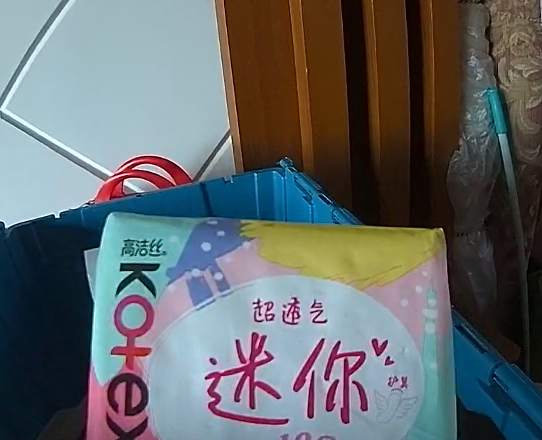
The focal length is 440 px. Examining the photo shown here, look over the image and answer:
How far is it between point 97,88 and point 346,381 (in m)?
0.80

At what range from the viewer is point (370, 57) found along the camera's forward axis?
0.78 metres

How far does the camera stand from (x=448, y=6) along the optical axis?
78.7 centimetres

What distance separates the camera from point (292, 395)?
0.08 m

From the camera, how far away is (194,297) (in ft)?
0.28

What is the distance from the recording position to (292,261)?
0.09 metres

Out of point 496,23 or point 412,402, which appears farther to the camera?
point 496,23

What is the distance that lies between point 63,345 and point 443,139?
0.84 metres

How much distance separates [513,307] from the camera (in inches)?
43.36

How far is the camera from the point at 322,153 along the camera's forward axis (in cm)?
80.6

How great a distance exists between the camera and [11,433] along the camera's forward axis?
336 mm

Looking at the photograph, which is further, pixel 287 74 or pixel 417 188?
pixel 417 188

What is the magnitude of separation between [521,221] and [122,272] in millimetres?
1133

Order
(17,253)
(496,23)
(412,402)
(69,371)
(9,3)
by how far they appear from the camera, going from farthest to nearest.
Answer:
(496,23) > (9,3) > (69,371) > (17,253) > (412,402)

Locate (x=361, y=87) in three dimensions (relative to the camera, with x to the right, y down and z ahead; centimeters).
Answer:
(17.7, -26.2, 81.9)

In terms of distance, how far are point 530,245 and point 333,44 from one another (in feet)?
2.59

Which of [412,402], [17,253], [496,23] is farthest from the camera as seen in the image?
[496,23]

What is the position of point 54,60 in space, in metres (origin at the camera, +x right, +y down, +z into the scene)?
(-0.397, -0.303, 0.702)

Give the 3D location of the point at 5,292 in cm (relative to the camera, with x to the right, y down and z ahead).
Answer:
(-31.0, 7.9, 43.8)

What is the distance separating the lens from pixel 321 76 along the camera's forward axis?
746mm

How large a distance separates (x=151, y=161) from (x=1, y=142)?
12.59 inches

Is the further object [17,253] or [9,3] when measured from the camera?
[9,3]

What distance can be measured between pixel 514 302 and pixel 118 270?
4.147 ft
